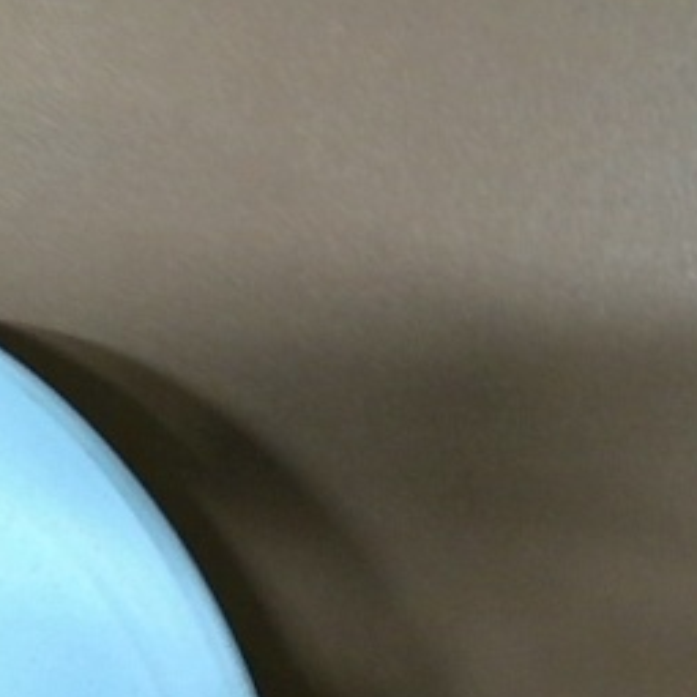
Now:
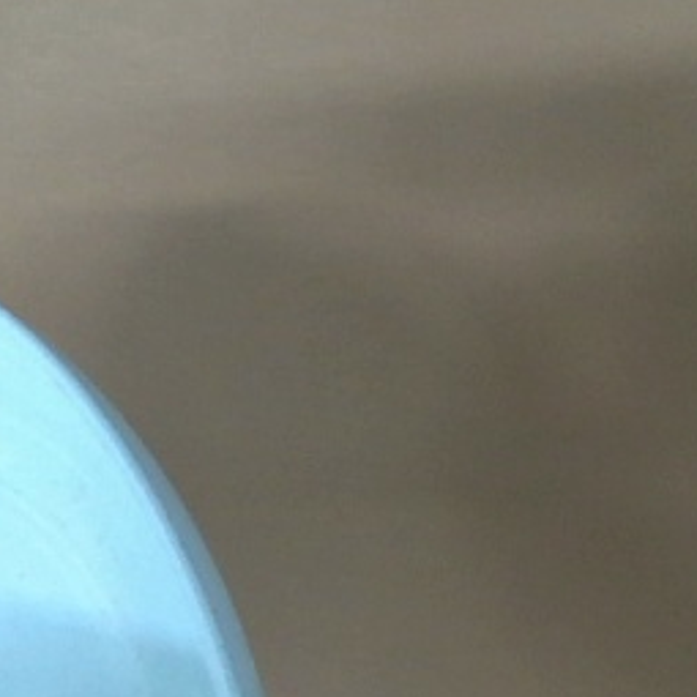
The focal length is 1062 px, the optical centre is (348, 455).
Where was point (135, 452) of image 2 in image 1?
moved
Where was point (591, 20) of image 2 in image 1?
out of view
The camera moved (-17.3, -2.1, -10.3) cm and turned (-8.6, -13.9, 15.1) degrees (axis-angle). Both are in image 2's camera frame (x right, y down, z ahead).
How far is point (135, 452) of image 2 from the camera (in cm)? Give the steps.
In image 1: it moved, so can't triangulate
Estimated depth ≈ 14.9 cm
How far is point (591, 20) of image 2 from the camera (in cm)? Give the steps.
In image 1: out of view, so can't triangulate
Estimated depth ≈ 29.0 cm
